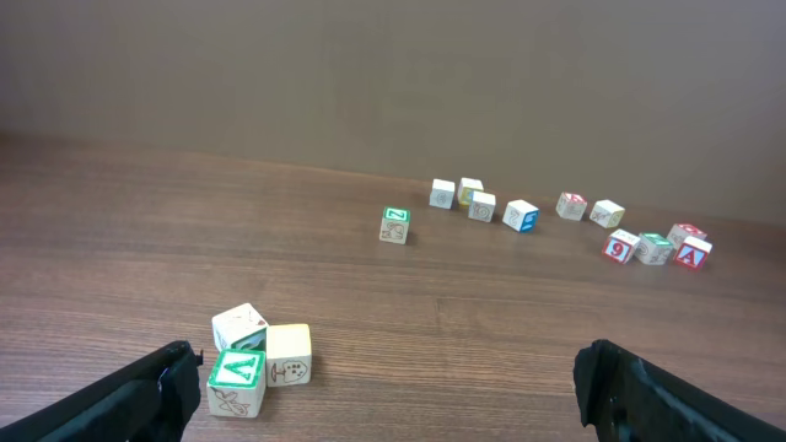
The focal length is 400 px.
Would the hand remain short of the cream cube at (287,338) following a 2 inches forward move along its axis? yes
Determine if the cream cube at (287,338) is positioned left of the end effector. yes
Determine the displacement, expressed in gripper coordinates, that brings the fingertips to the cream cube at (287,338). left 2.9 inches, down 4.9 inches, forward 5.7 inches
